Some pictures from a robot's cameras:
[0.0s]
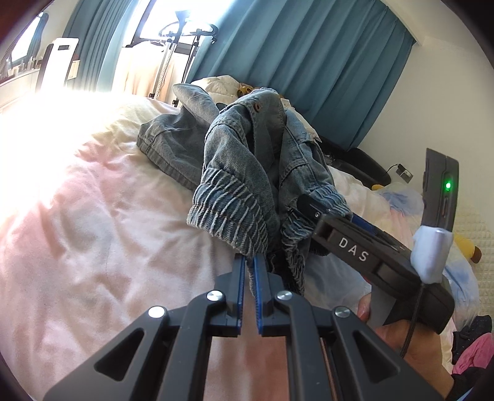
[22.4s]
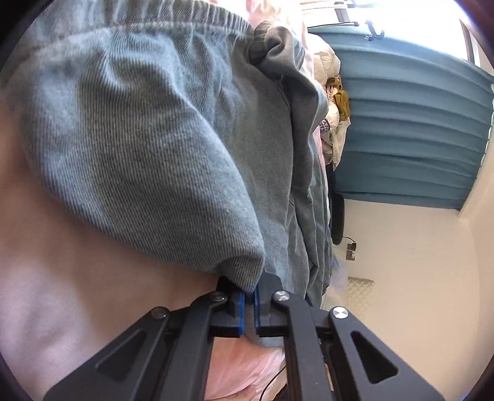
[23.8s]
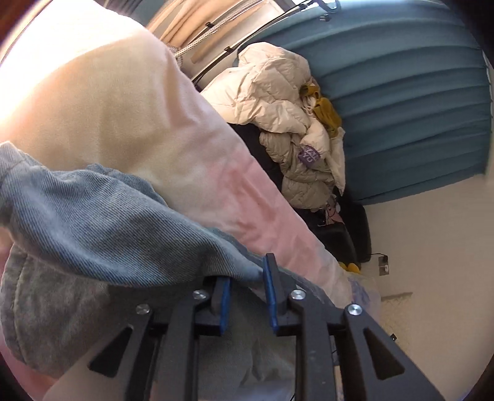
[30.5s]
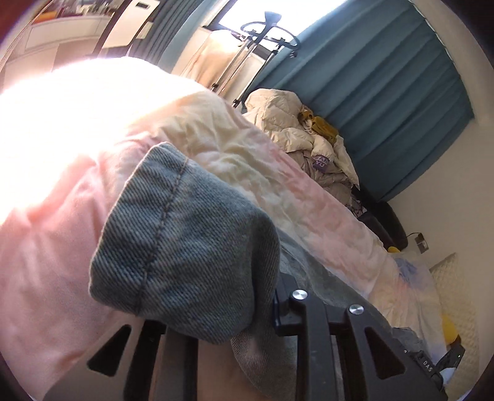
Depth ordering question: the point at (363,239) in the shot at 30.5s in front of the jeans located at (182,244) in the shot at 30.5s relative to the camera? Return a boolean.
false
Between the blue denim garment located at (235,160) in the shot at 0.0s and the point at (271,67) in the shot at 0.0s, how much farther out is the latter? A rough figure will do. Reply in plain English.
Estimated 1006 millimeters.
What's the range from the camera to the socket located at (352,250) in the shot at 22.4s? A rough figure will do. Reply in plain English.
1534 millimeters, roughly.
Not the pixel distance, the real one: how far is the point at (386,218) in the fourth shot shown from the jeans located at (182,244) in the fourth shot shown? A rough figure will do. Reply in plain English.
They're about 1944 millimeters apart.
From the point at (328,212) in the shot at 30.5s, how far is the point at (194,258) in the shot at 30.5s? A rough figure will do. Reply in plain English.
It comes to 493 millimeters.
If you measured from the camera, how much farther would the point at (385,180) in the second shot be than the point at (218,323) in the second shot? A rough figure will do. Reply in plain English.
About 1465 millimeters further away.
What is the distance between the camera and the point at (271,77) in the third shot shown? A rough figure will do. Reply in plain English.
Approximately 606 millimeters.
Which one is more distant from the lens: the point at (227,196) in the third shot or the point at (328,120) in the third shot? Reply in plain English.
The point at (328,120) in the third shot is more distant.
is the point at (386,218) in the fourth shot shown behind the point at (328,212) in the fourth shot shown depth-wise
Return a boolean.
true
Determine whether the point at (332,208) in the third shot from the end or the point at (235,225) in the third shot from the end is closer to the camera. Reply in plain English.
The point at (235,225) in the third shot from the end is nearer.
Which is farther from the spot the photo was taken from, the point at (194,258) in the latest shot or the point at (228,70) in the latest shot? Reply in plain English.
The point at (228,70) in the latest shot sits farther back.
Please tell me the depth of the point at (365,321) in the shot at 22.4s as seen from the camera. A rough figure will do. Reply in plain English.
I'd say 1062 millimeters.
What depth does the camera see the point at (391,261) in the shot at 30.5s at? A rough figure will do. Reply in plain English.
Roughly 672 millimeters from the viewpoint.
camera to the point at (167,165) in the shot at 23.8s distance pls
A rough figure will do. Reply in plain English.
161 millimeters, roughly.
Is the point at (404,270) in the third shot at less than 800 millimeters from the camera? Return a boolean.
false
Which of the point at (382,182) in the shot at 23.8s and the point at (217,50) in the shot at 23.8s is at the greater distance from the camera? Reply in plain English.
My answer is the point at (382,182) in the shot at 23.8s.
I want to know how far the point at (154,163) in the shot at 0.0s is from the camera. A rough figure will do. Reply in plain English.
It's 281 millimeters away.
